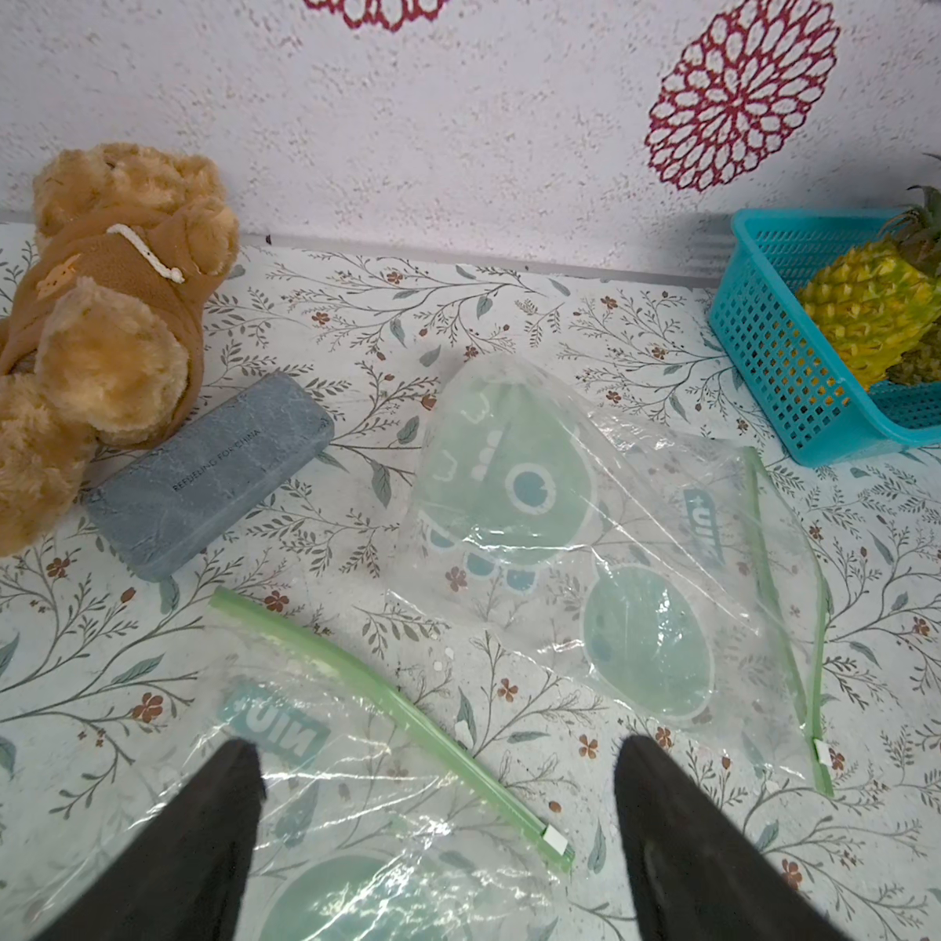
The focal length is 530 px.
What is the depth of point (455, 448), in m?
0.45
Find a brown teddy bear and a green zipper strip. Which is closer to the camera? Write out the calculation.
Brown teddy bear: pixel (88, 367), depth ≈ 23.8 cm
Green zipper strip: pixel (229, 602), depth ≈ 34.6 cm
Compare the depths: 23.8 < 34.6
Closer: brown teddy bear
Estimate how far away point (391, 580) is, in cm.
38.1
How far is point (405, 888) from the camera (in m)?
0.29
